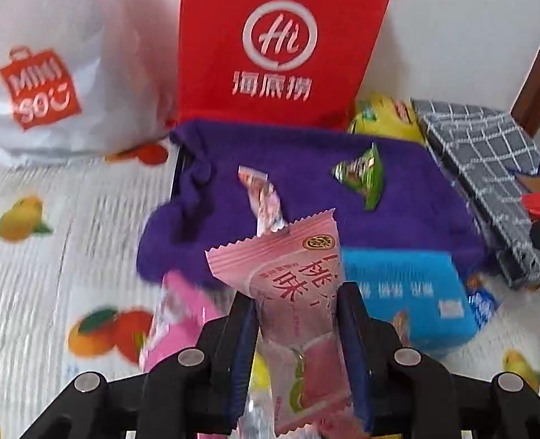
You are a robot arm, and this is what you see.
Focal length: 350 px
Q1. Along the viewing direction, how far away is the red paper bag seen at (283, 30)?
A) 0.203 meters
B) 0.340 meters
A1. B) 0.340 meters

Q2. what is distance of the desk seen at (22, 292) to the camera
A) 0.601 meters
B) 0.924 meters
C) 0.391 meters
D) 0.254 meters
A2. D) 0.254 meters

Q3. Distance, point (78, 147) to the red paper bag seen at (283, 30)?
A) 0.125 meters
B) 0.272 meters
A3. B) 0.272 meters

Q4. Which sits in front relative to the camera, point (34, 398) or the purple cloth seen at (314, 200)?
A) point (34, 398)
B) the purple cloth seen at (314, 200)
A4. A) point (34, 398)

